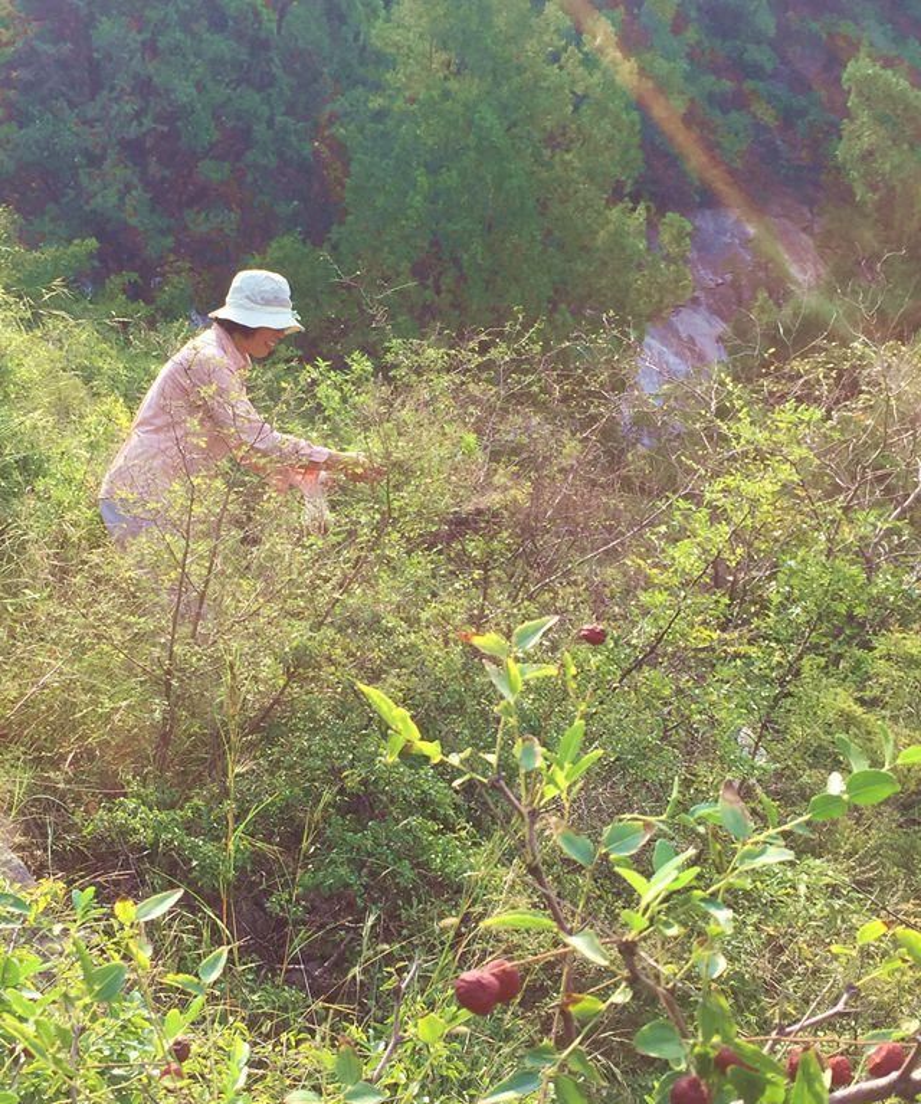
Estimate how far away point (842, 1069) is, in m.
1.214
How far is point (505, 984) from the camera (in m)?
1.104
